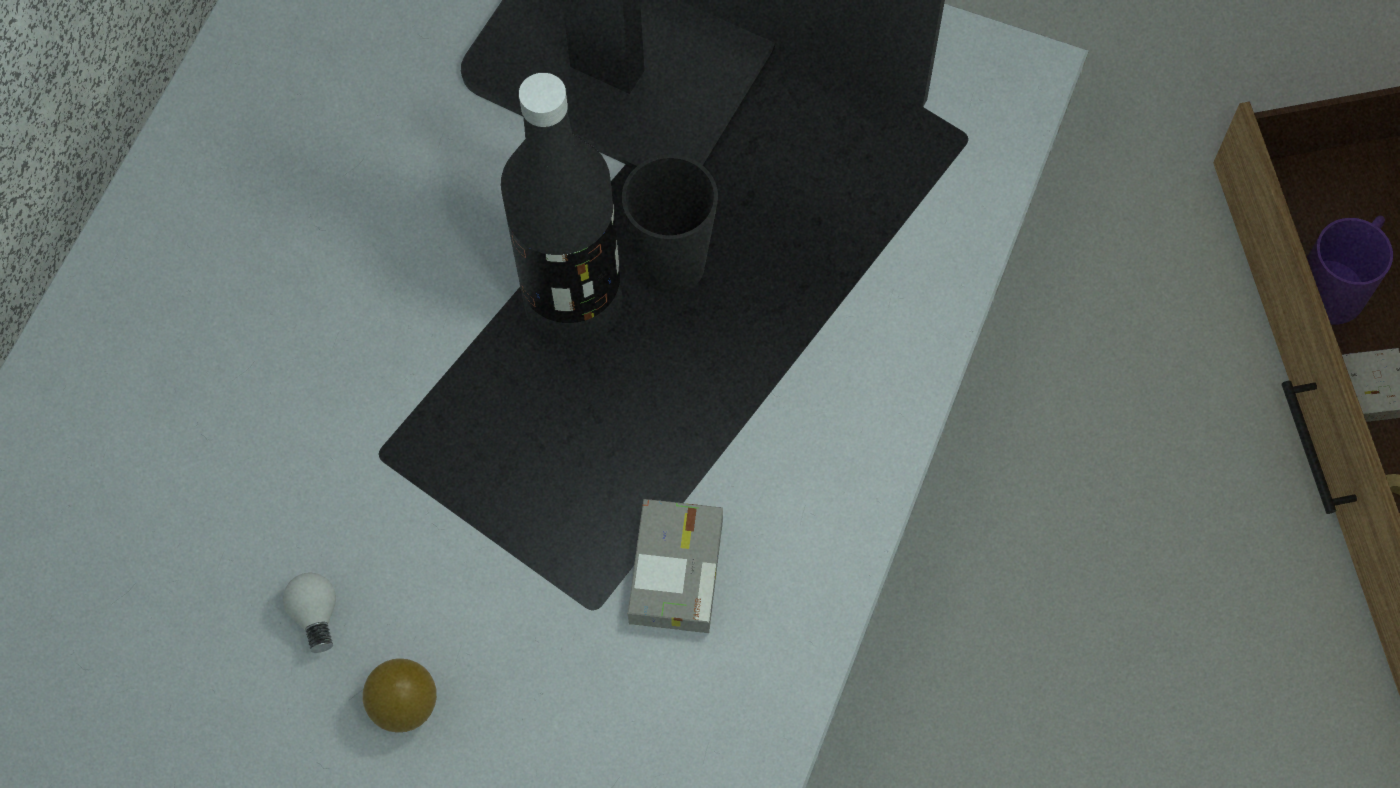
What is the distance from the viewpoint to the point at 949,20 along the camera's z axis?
5.470 ft

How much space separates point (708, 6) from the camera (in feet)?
4.954

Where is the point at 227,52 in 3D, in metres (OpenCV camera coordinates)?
(-0.388, -0.281, 1.661)

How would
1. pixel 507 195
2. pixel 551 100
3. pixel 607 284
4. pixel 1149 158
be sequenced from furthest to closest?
1. pixel 1149 158
2. pixel 607 284
3. pixel 507 195
4. pixel 551 100

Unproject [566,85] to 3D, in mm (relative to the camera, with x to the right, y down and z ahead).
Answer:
(-108, -249, 1633)

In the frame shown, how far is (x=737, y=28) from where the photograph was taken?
165.4 cm

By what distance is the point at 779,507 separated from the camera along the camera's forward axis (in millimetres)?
1498

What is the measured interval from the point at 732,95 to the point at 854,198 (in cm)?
13.2

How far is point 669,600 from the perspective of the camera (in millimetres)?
1441

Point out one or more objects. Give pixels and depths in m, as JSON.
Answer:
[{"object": "box", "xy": [675, 566], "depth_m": 1.451}]

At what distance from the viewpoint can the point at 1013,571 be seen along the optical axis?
2.191 m

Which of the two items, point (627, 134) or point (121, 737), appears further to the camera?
point (627, 134)

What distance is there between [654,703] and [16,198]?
68.0 centimetres

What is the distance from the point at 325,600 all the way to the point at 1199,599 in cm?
109.3

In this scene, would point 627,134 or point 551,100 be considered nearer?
point 551,100

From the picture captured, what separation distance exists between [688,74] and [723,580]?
42.7 centimetres

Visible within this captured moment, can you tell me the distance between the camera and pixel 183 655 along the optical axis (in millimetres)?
1456

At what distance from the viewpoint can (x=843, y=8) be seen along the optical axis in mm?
1424
